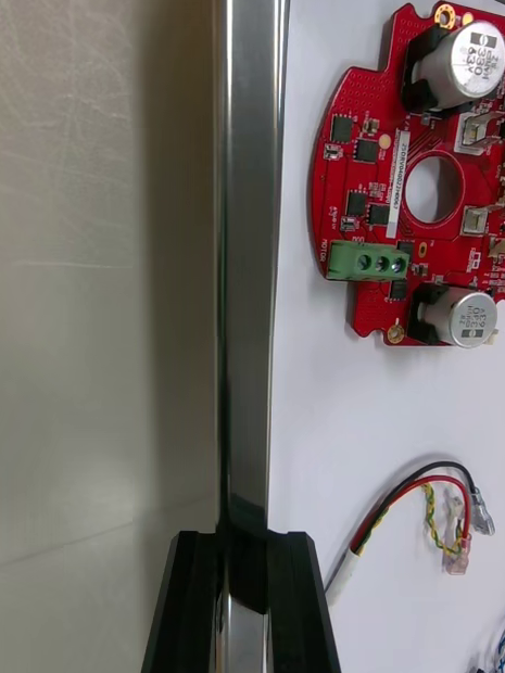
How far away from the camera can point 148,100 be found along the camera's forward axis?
0.09 metres

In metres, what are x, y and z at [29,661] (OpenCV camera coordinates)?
(-0.060, 0.088, 0.114)

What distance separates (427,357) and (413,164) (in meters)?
0.07

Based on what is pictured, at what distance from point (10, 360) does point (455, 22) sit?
14.9cm

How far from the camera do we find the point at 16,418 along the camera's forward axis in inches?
3.86

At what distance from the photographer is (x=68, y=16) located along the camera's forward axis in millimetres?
83

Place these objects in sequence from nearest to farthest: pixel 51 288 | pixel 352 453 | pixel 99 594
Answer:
pixel 51 288 → pixel 99 594 → pixel 352 453

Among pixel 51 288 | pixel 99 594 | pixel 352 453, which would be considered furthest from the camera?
pixel 352 453

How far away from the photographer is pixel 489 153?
0.452 feet

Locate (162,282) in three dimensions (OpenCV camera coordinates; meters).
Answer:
(-0.022, -0.013, 0.106)

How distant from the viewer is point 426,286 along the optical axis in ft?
0.47

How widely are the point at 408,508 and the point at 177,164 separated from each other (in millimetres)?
159

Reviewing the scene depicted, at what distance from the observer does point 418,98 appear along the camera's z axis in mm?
122

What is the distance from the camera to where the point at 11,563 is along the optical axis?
0.346 feet

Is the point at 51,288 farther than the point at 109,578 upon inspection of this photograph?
No

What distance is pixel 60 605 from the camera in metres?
0.11

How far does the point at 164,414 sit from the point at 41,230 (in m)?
0.05

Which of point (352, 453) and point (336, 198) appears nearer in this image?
point (336, 198)

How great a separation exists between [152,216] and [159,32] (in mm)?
39

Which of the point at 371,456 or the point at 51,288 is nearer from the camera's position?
the point at 51,288

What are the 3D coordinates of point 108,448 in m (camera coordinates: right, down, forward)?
(-0.037, 0.029, 0.109)

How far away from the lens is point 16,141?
8.5cm

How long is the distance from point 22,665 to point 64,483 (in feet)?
0.18
